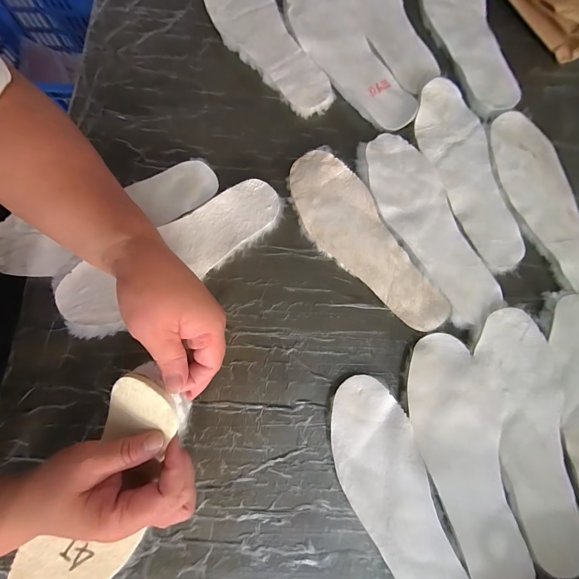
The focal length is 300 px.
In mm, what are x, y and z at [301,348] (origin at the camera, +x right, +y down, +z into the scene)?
(13, 68, 345)

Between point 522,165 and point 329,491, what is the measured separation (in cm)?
45.6

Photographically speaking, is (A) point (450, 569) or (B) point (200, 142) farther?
(B) point (200, 142)

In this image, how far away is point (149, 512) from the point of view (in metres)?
0.21

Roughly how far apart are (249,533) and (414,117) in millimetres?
520

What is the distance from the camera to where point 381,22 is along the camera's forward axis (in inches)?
16.67

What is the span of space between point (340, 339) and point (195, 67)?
0.41m

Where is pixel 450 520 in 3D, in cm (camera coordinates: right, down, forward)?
(16.3, 23.3, 30.4)

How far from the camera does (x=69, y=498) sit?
20.4cm

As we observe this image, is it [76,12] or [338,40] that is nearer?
[338,40]

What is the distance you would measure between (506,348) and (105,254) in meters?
0.41

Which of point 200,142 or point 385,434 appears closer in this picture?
point 385,434

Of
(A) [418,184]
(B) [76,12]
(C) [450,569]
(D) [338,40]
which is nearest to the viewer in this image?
(C) [450,569]

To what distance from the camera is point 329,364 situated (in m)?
0.34

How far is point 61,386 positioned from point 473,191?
0.53 m

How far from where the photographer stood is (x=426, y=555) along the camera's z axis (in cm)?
29.0

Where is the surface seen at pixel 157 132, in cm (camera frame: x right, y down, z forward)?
(-17.1, -20.3, 38.9)

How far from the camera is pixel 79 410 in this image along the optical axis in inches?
12.35

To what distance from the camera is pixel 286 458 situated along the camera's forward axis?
320 mm

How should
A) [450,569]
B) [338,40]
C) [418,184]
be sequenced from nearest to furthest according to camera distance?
[450,569] < [418,184] < [338,40]

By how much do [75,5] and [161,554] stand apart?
4.038 ft

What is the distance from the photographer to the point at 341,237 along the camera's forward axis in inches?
14.13

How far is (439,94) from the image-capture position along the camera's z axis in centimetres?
39.9
